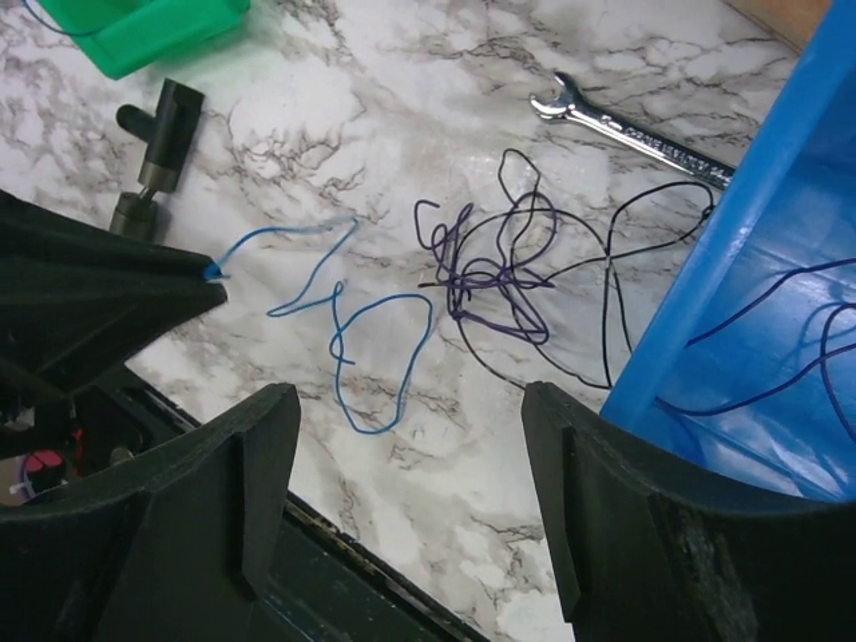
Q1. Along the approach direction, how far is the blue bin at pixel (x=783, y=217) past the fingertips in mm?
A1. 102 millimeters.

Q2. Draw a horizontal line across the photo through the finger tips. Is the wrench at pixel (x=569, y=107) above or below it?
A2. Above.

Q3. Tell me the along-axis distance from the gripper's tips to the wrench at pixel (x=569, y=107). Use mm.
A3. 177 millimeters.

